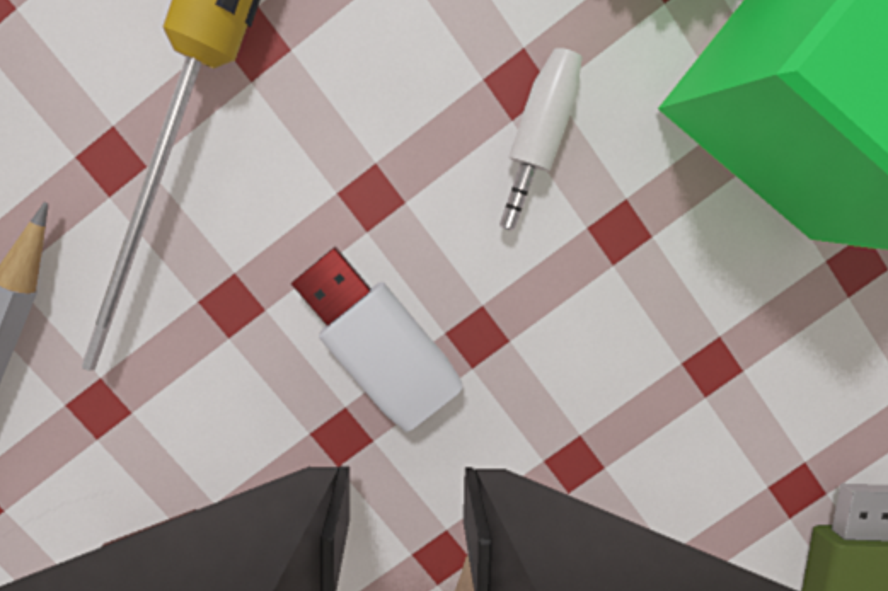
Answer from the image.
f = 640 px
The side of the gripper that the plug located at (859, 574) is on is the right.
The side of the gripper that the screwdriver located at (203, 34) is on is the left.
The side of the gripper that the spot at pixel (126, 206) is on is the left.
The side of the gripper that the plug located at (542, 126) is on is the right.
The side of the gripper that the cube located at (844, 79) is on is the right.
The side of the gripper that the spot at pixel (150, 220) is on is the left.
